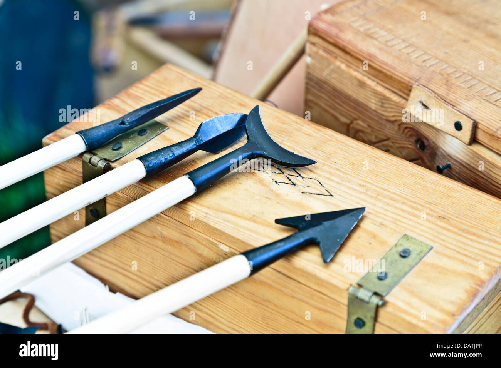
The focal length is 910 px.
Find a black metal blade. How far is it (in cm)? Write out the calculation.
Position in the image: (132, 120)
Edge pixels: (84, 141), (201, 89)
Apparent span = √((201 - 84)² + (141 - 89)²) = 128 px
True span ≈ 11.0 cm
Depth = focal length · true span / apparent span = 910 · 11.0 / 128 = 78.2 cm
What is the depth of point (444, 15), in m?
0.92
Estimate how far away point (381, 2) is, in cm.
93.8
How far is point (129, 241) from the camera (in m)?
0.77
